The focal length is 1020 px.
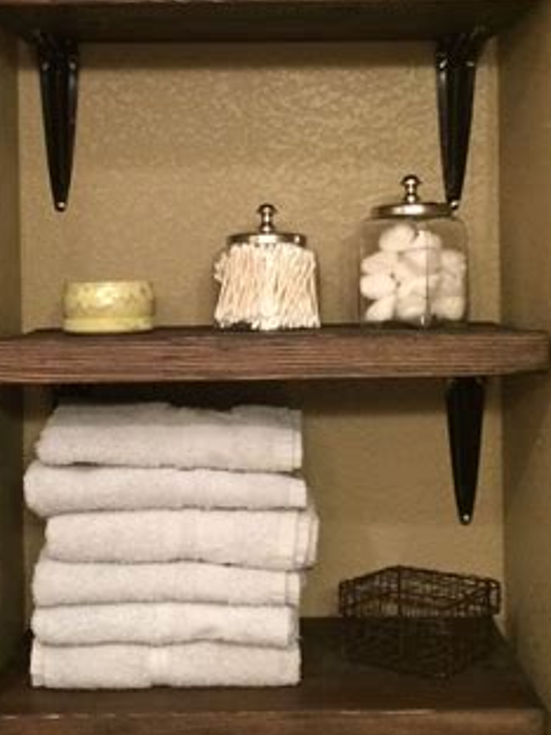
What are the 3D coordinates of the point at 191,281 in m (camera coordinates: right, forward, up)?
(-0.10, 1.22, 0.10)

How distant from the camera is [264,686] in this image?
1.08 meters

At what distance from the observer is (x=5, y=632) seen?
3.89 feet

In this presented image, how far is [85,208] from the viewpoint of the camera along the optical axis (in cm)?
121

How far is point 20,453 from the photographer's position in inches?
48.7

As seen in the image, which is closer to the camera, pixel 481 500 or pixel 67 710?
pixel 67 710

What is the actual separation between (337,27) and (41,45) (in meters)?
0.34

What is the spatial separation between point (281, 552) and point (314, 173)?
0.44 metres

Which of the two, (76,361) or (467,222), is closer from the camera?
(76,361)

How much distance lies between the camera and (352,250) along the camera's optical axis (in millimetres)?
1213

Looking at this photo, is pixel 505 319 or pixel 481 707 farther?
pixel 505 319

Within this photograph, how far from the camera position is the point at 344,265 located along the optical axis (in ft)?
4.00

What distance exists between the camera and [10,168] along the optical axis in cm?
117

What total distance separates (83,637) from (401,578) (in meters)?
0.37

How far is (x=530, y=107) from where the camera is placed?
108 centimetres

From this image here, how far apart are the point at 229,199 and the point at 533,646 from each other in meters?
0.60

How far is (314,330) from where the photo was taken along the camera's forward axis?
40.9 inches

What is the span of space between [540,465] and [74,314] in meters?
0.51

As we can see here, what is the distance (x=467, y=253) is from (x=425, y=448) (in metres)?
0.25

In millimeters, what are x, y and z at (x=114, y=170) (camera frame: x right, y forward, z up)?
(-194, 1204, 236)

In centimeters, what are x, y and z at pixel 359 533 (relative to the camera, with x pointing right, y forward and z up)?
(10, 126, -20)
